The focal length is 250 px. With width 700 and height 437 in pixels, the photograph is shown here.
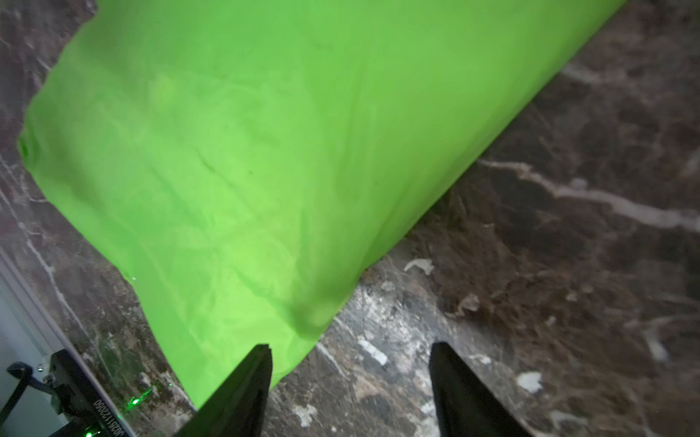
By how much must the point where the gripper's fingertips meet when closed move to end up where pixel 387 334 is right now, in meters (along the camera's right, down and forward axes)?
(0.020, 0.004, 0.028)

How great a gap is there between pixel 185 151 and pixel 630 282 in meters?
0.197

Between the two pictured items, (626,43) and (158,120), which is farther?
(158,120)

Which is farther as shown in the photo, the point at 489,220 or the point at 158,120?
the point at 158,120

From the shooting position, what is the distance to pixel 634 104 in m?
0.078

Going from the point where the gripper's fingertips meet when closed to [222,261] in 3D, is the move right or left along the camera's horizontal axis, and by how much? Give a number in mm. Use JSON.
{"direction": "left", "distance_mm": 70}

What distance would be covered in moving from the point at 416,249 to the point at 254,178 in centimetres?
8.2

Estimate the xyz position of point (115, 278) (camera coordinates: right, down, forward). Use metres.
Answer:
(-0.206, 0.050, 0.218)

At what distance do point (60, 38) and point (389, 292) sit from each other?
11.75 inches

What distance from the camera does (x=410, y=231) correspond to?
111mm

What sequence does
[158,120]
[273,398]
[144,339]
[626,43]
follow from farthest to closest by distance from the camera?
1. [144,339]
2. [273,398]
3. [158,120]
4. [626,43]

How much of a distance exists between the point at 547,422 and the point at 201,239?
0.182 m

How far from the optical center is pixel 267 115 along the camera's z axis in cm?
10.8

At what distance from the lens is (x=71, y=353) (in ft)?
0.917

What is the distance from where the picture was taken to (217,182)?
12.3cm

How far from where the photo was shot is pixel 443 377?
0.276 feet

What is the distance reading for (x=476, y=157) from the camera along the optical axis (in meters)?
0.098

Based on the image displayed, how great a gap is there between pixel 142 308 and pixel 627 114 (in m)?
0.313

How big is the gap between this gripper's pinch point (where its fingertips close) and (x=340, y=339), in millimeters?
42

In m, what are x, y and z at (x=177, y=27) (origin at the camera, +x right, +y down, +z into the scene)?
(-0.081, -0.085, 0.116)

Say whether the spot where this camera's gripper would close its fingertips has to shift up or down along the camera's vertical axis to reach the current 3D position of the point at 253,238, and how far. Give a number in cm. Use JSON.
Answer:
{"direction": "up", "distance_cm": 4.1}

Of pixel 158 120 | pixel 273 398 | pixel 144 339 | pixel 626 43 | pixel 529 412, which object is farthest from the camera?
pixel 144 339

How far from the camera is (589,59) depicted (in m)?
0.080

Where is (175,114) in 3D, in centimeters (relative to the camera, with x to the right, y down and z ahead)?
(-8.9, -5.1, 12.7)

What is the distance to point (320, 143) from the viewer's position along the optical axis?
4.20 inches

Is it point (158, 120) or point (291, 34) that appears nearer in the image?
point (291, 34)
